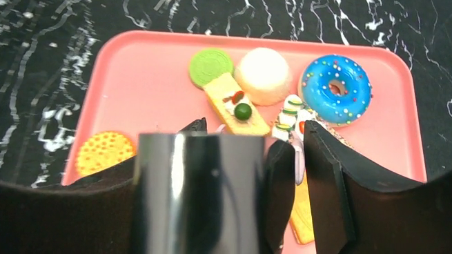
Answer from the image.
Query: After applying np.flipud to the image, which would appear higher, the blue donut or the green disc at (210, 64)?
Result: The blue donut.
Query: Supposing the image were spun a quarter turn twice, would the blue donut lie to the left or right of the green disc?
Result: Left.
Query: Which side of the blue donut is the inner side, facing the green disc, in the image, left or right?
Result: Left.
